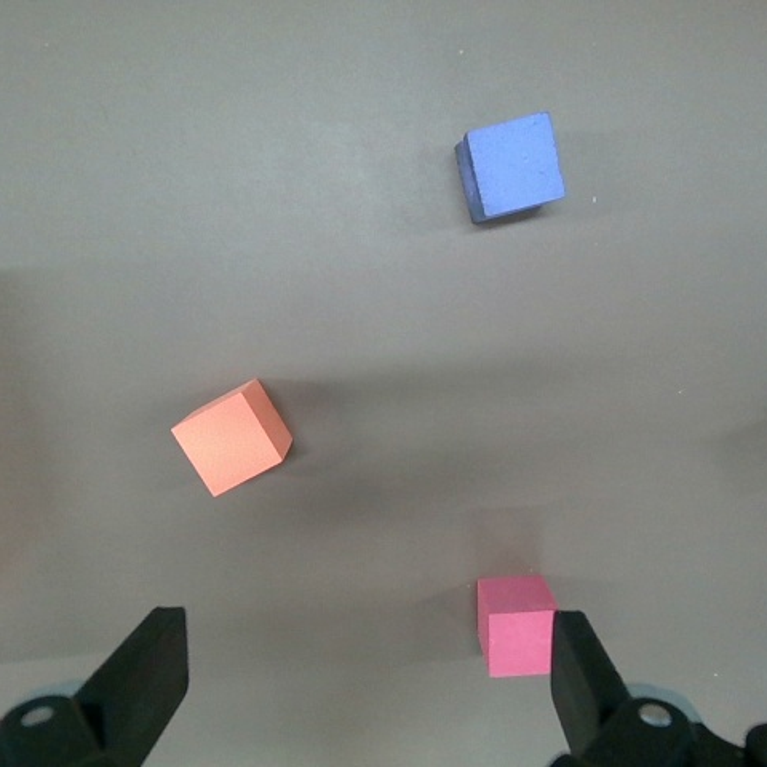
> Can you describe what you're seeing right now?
I see a plain grey surface with a blue, an orange and a pink block spread out on it, and two black gripper fingers at the bottom, the right one beside the pink block.
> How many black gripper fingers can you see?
Two fingers
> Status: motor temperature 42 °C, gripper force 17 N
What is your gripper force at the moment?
17 N
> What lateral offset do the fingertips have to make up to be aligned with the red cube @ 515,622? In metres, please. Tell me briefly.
Just about 0.095 meters to the right.
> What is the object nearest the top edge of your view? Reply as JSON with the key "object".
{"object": "blue cube"}
